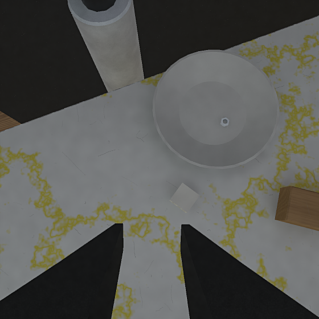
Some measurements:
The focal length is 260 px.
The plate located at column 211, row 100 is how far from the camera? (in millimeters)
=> roughly 344 millimeters
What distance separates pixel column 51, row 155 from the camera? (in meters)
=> roughly 0.337 meters
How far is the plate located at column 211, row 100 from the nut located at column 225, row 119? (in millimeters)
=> roughly 33 millimeters
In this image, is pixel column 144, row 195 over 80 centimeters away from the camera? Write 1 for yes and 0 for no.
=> 0
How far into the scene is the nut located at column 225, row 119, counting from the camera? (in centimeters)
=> roughly 33.5 centimeters
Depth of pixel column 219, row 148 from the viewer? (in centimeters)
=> roughly 32.8 centimeters
